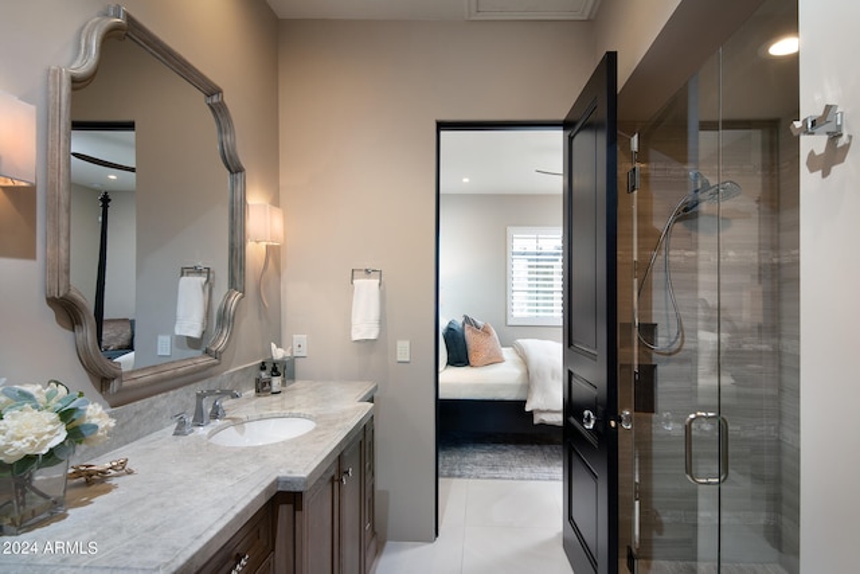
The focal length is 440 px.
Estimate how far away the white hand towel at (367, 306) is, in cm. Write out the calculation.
Endpoints: (365, 279), (365, 340)
Actual span ≈ 33.7 cm
Apparent span = 340 - 279 = 61 px
Distance = focal length · actual span / apparent span = 440 · 33.7 / 61 = 243.1 cm
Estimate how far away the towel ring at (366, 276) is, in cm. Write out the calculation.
Endpoints: (350, 276), (382, 276)
Actual span ≈ 17.9 cm
Apparent span = 382 - 350 = 32 px
Distance = focal length · actual span / apparent span = 440 · 17.9 / 32 = 246.1 cm
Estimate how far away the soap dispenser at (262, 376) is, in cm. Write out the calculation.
Endpoints: (263, 361), (263, 395)
Actual span ≈ 16.7 cm
Apparent span = 395 - 361 = 34 px
Distance = focal length · actual span / apparent span = 440 · 16.7 / 34 = 216.1 cm
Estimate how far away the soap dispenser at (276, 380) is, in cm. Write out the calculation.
Endpoints: (275, 363), (275, 394)
Actual span ≈ 15.3 cm
Apparent span = 394 - 363 = 31 px
Distance = focal length · actual span / apparent span = 440 · 15.3 / 31 = 217.2 cm
